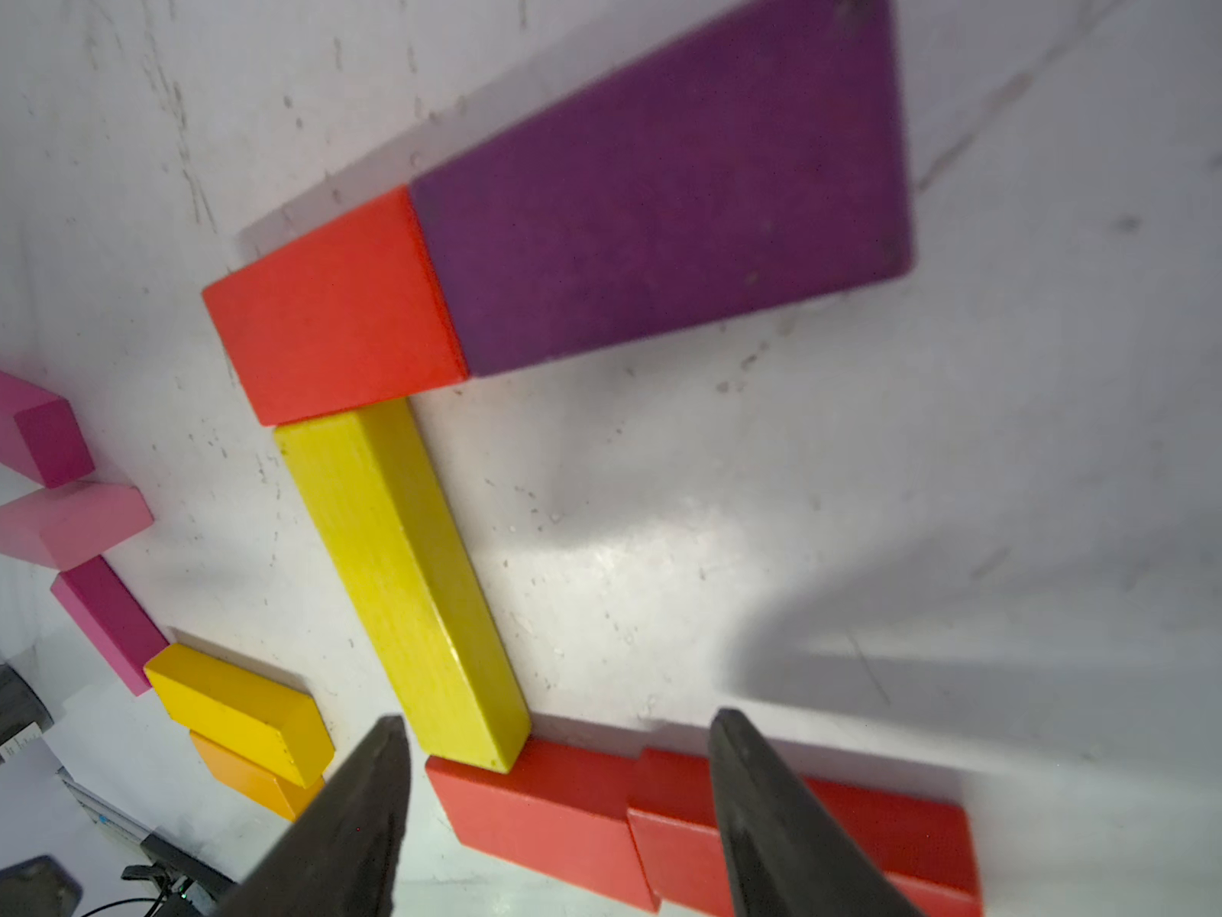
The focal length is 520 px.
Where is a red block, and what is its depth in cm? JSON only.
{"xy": [541, 816], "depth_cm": 12.5}
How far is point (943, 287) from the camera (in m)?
0.064
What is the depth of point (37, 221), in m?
0.146
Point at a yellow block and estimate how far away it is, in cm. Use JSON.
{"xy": [358, 460], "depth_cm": 10.3}
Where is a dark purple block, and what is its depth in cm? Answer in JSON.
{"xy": [704, 192], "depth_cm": 5.8}
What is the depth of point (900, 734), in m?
0.092
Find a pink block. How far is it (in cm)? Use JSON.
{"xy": [11, 418], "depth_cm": 17.2}
